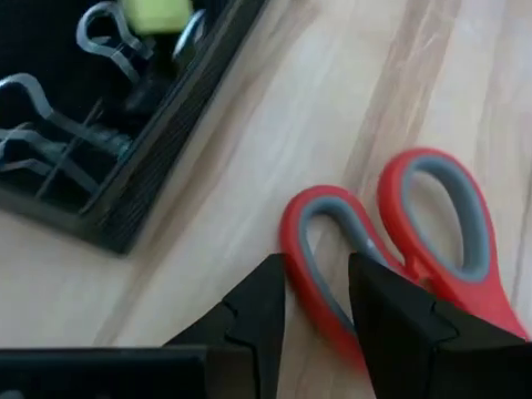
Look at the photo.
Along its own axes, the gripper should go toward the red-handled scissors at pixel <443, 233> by 0.04 m right and 0.01 m up.
